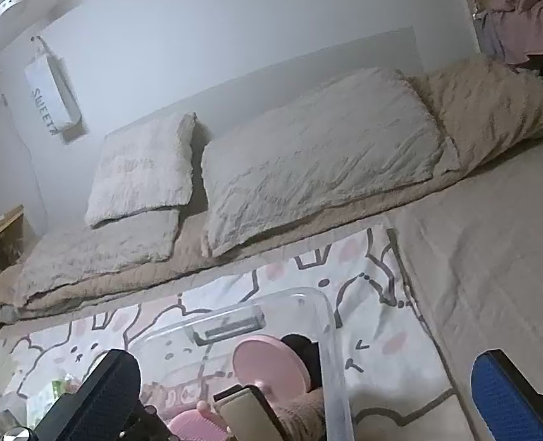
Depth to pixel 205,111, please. 131.3 cm
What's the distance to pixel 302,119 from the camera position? 107.3 cm
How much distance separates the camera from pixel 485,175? 82.7 cm
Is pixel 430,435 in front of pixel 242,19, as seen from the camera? yes
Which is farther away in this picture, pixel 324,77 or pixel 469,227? pixel 324,77
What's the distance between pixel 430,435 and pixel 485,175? 66.0 cm
